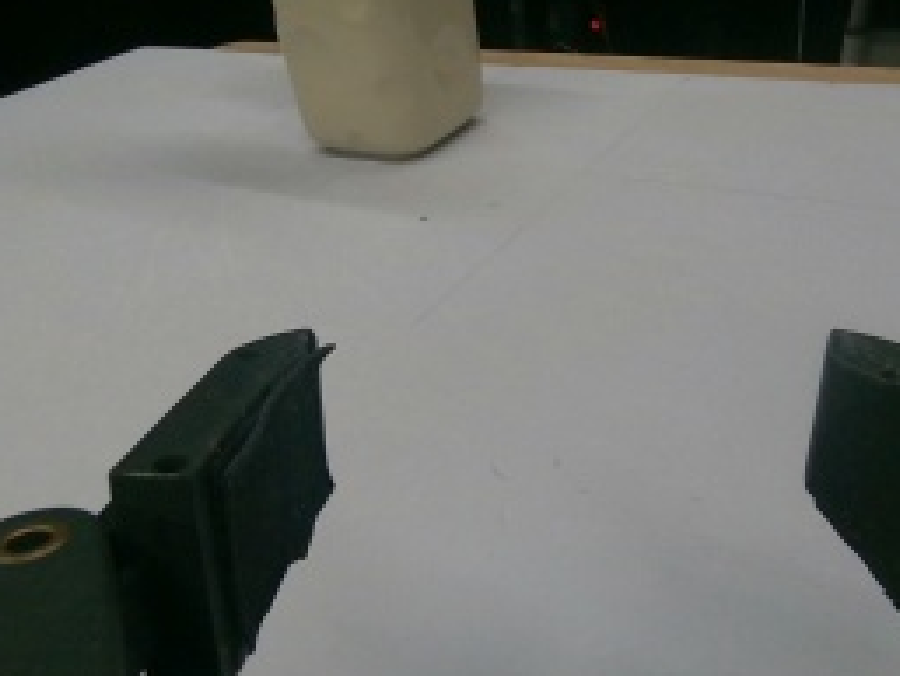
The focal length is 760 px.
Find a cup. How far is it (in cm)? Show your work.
Pixel: (372, 43)
Opposite edges: (281, 49), (478, 49)
Size in the image = 478 - 281 = 197 px
Real size ≈ 9.6 cm
Distance from the camera = focal length × real size / size in the image = 760 × 9.6 / 197 = 37.0 cm
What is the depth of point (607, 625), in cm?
16.0
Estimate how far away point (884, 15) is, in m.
1.47
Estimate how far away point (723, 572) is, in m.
0.17
